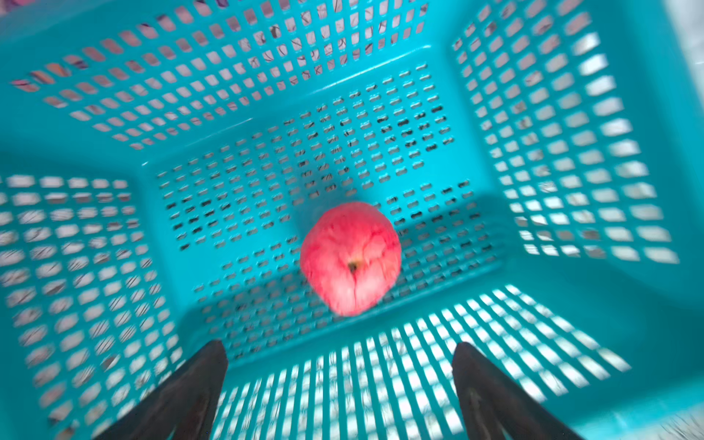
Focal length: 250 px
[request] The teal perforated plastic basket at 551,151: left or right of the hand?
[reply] I'm going with right.
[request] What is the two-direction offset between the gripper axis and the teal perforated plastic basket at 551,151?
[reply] Go 131 millimeters right and 52 millimeters up.
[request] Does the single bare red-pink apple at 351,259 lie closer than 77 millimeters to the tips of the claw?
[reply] yes
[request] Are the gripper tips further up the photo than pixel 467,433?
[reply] Yes.
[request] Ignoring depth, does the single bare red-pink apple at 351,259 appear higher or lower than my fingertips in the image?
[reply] In the image, the single bare red-pink apple at 351,259 appears higher than the fingertips.
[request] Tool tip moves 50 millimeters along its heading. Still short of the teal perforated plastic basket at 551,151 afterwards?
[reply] yes
